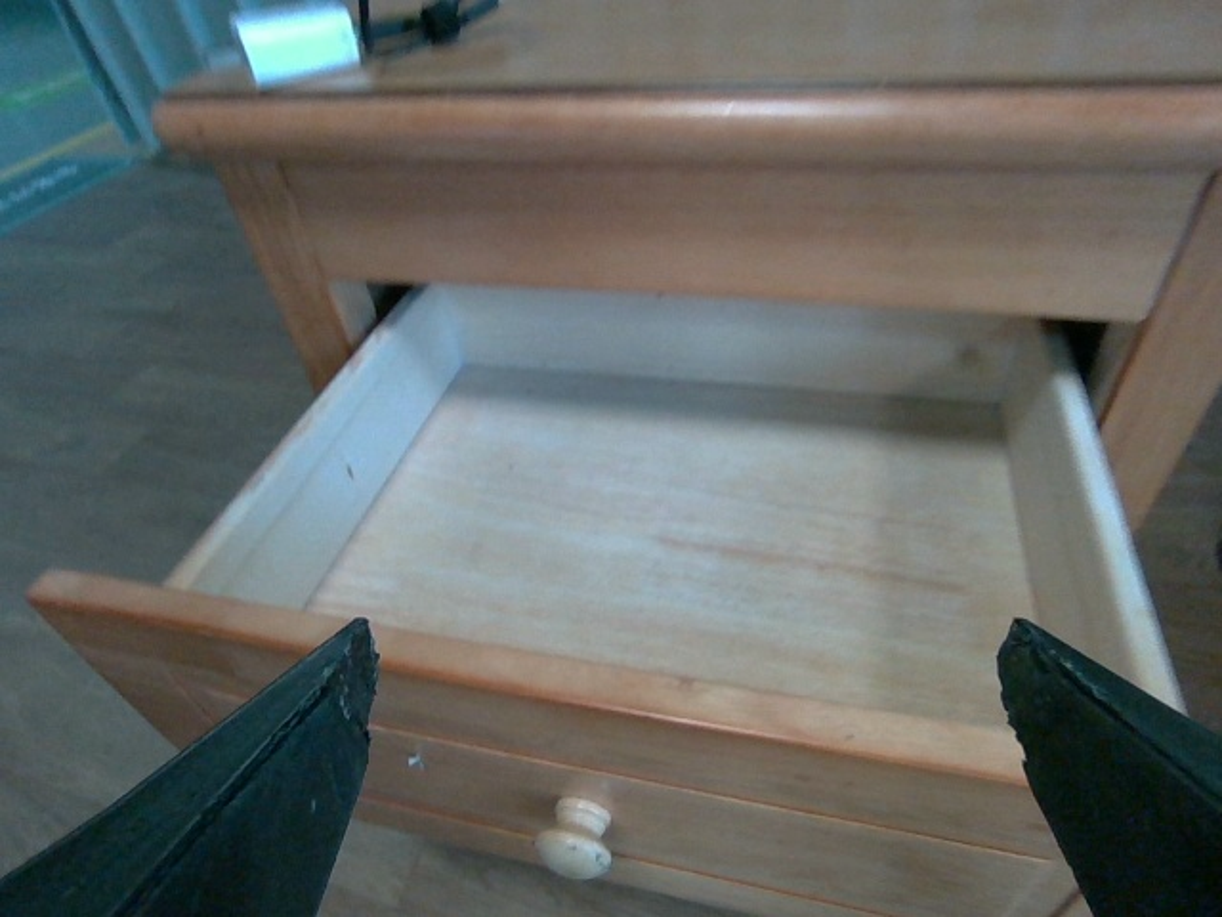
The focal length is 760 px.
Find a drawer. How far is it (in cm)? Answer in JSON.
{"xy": [694, 562], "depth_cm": 37.2}
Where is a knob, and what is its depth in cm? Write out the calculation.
Position in the image: (569, 849)
Endpoints: (559, 874), (601, 807)
Span in the image = sqrt((601 - 559)**2 + (874 - 807)**2) = 79 px
Actual span ~ 2.4 cm
Depth = focal length * actual span / span in the image = 760 * 2.4 / 79 = 23.1 cm
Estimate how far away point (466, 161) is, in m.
0.317
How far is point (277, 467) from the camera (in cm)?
33.8
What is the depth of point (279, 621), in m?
0.234
